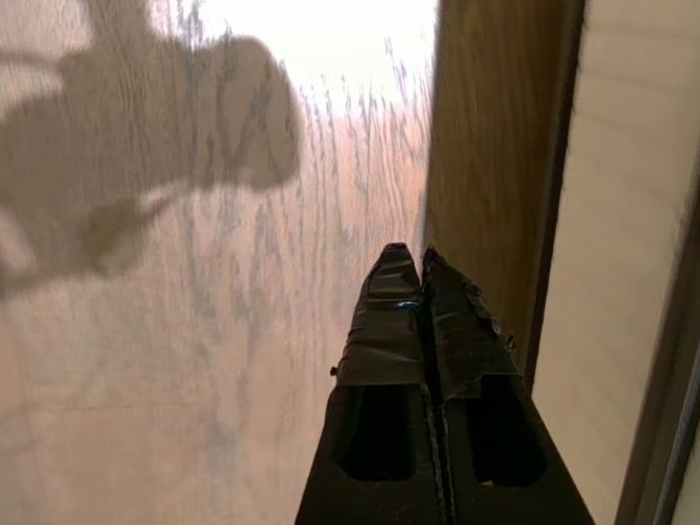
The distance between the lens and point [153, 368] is 51.4cm.
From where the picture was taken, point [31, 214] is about 46.2cm away.
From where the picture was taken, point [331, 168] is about 48.3cm away.
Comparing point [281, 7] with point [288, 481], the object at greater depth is point [288, 481].
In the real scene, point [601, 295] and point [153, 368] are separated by 33.6cm, point to point.
